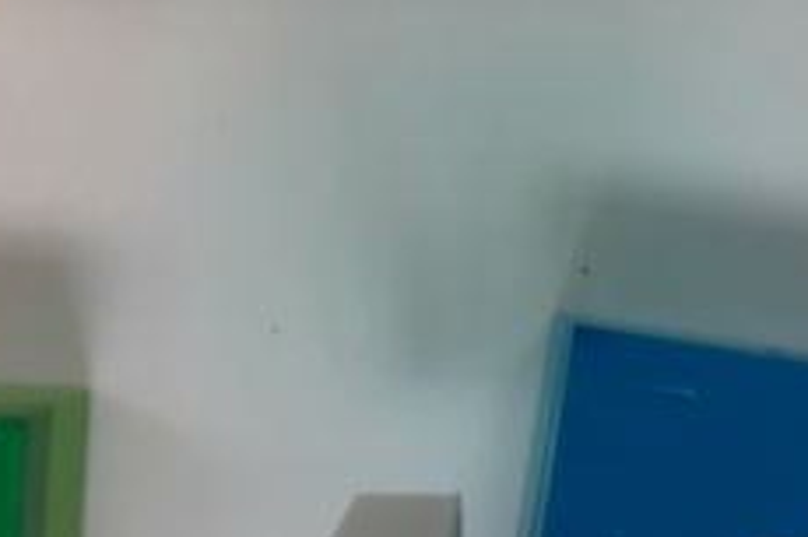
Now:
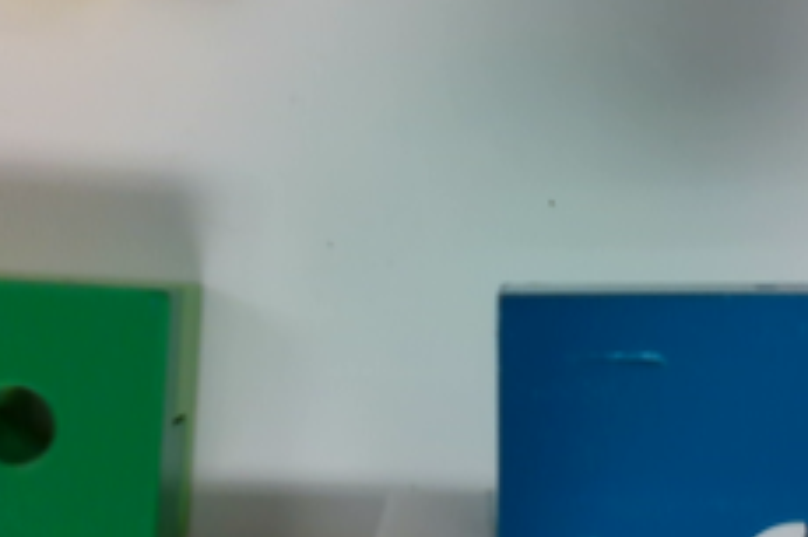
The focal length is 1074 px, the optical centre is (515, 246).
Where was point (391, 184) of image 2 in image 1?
[362, 251]
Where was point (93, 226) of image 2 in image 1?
out of view
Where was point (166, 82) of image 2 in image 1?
[45, 106]
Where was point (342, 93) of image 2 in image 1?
[294, 123]
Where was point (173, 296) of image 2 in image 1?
[35, 423]
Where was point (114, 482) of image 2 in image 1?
out of view
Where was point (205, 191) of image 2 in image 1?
[98, 259]
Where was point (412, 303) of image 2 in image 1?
[389, 417]
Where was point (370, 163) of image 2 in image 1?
[333, 221]
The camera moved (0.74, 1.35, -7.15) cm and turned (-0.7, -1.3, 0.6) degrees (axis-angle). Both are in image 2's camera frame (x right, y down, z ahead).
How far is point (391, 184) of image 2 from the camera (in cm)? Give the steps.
Same point in image 1: (362, 251)
Lens distortion: small
Corrected for the turn = (362, 251) rotated by (0.7, 1.3, -0.6) degrees = (387, 239)
Parallax in y = 239 - 184 = 55 px
Pixels from centre = 239 - 246 = -7 px
Depth = (focal length × move down - pixels from centre × move ahead) / parallax = (1074 × 1.35 - (-7) × (-7.15)) / 55 = (1449.9 - 50.05) / 55 = 1399.85 / 55 = 25.5 cm
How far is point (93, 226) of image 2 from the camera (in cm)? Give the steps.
Same point in image 1: out of view, so can't triangulate
Depth ≈ 25.2 cm
